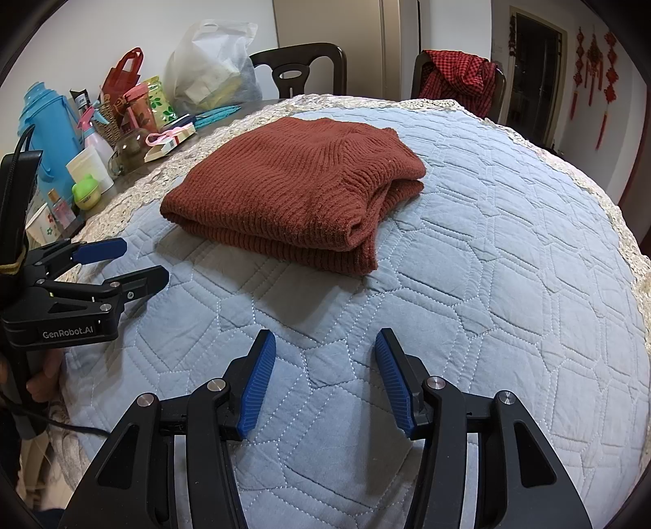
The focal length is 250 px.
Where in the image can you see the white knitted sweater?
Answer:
no white knitted sweater in view
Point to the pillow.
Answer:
pillow not visible
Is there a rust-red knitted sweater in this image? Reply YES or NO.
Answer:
YES
